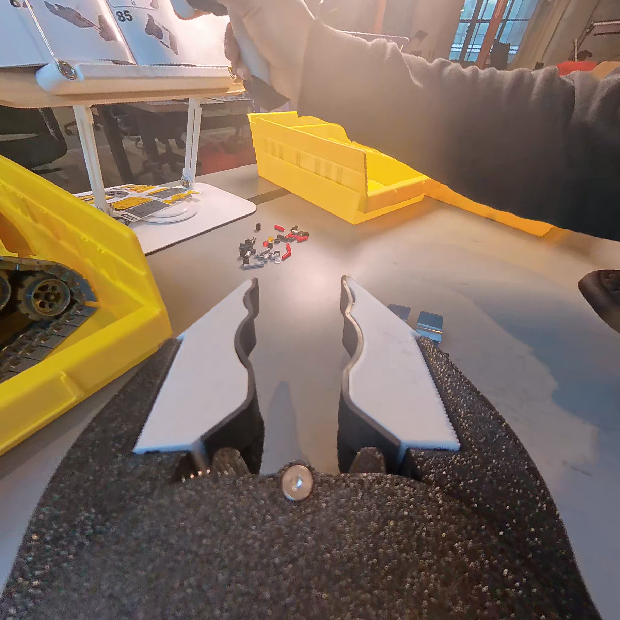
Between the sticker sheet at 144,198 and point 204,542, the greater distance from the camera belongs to the sticker sheet at 144,198.
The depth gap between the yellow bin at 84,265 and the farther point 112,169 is 2.055 meters.
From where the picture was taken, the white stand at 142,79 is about 0.257 meters away.
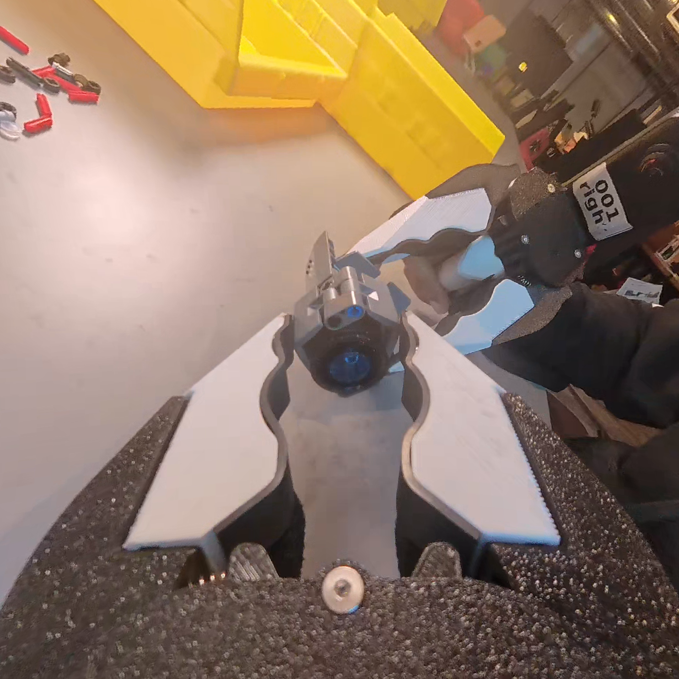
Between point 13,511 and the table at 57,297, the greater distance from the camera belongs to the table at 57,297.
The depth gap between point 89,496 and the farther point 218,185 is 0.202 meters.
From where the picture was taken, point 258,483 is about 0.071 meters away.
